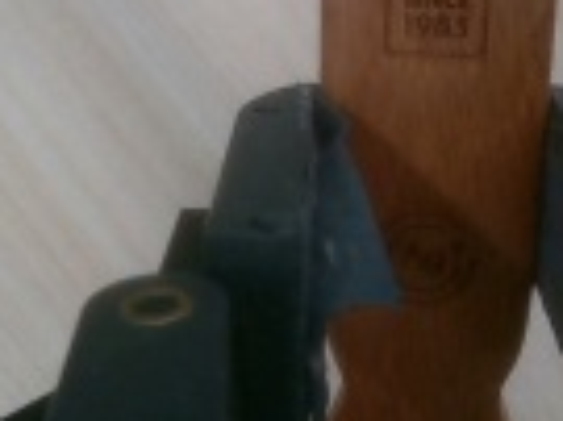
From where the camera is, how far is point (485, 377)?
0.095 m

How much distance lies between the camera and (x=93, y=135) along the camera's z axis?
0.643ft

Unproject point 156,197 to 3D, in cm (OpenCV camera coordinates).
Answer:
(-2.6, -0.3, 19.4)

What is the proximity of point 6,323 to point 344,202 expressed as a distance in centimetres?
12.2

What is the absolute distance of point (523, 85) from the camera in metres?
0.087

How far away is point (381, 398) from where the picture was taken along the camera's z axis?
0.311 feet

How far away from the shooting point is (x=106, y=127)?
0.196 metres

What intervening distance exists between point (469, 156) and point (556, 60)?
0.374 feet

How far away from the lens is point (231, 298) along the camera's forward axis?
0.246 feet

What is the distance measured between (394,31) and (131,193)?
0.116 meters

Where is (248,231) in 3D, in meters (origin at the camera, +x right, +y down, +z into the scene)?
(-0.003, 0.002, 0.074)

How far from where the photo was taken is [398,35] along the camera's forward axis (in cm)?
8.7

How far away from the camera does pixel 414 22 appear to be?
86mm

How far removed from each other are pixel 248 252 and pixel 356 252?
0.058ft

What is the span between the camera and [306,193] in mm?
79

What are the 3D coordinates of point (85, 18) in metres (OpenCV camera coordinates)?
(-0.043, -0.043, 0.200)

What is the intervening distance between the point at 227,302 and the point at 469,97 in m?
0.033

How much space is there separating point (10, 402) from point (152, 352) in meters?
0.134
